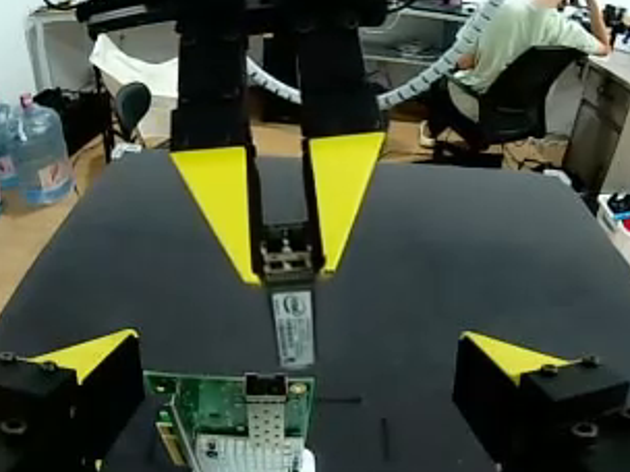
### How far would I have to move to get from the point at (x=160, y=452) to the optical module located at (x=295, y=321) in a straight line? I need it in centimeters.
20.9 centimeters

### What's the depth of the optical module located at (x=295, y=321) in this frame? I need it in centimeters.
13.0 centimeters

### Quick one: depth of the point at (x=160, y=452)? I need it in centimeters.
26.4 centimeters

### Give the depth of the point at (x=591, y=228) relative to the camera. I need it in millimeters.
506 millimeters

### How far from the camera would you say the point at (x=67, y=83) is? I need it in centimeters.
252.5 centimeters

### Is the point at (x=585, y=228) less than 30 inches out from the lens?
Yes

